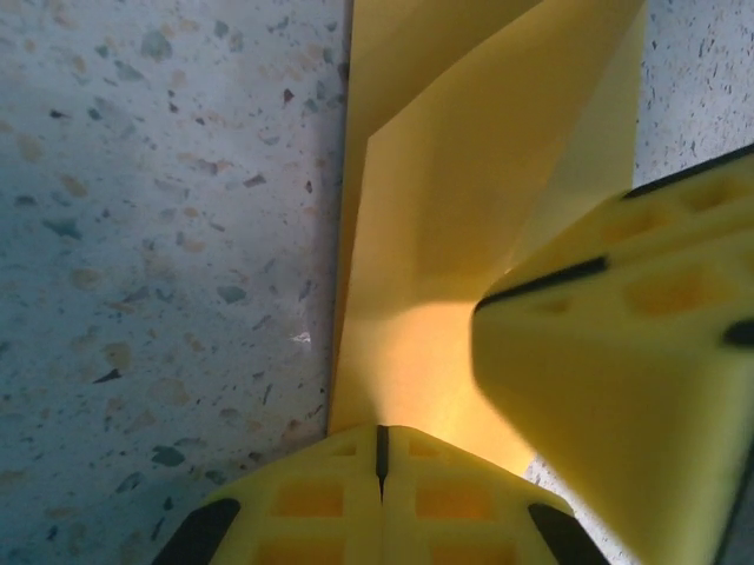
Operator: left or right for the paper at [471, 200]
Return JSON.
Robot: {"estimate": "right"}
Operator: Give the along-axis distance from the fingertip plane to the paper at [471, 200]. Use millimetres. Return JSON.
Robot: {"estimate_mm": 25}
